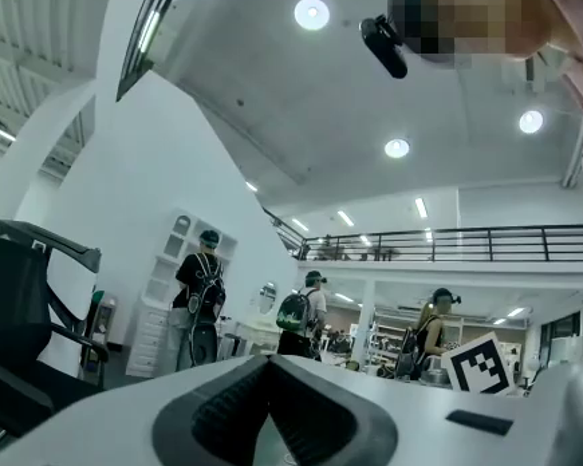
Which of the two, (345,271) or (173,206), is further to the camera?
(345,271)

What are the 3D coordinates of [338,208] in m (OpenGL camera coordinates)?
(1.607, 0.859, -6.932)

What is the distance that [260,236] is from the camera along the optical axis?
3334mm

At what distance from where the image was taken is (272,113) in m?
5.20

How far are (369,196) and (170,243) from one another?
6171 millimetres

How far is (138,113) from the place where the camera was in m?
2.01

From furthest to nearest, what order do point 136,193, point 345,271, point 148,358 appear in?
point 345,271 → point 136,193 → point 148,358

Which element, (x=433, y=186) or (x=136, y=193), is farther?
(x=433, y=186)

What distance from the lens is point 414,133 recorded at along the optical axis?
4498 millimetres

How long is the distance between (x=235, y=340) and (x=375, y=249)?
459.5cm

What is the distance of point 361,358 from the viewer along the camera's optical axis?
12.973ft

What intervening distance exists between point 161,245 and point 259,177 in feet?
18.82

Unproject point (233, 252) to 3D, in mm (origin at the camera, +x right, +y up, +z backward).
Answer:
(-827, -274, -2806)

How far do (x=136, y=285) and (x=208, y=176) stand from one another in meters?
1.75

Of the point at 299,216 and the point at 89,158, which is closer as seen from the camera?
the point at 89,158

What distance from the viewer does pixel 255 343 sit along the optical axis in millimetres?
2610

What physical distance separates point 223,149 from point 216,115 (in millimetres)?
3533

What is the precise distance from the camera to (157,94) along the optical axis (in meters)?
2.19

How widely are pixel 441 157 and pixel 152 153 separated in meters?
6.28

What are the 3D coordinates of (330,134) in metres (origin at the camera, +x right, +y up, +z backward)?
(1.095, 2.706, -5.353)

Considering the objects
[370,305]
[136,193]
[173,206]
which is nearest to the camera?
[136,193]

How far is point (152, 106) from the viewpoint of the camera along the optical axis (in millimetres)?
2140

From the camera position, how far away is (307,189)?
23.945ft
